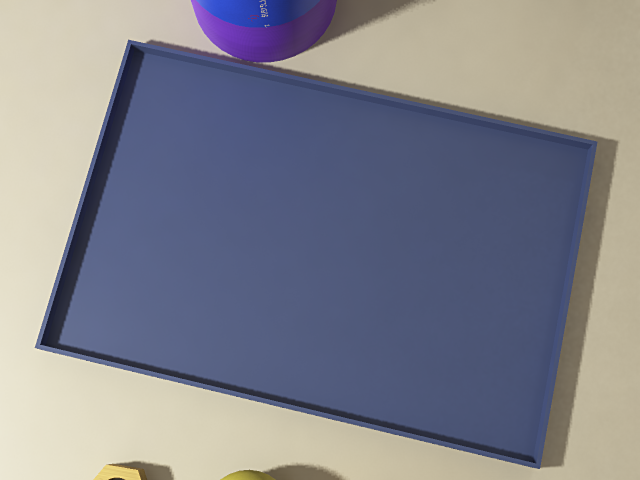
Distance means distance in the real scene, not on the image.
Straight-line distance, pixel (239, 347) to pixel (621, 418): 183 mm.
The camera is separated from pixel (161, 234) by 432 mm.
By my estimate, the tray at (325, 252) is 429 mm from the camera.
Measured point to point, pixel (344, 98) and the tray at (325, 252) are 80 mm apart.
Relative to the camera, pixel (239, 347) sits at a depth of 419 mm.
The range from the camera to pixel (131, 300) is 425 mm.
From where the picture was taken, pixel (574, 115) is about 446 mm away.
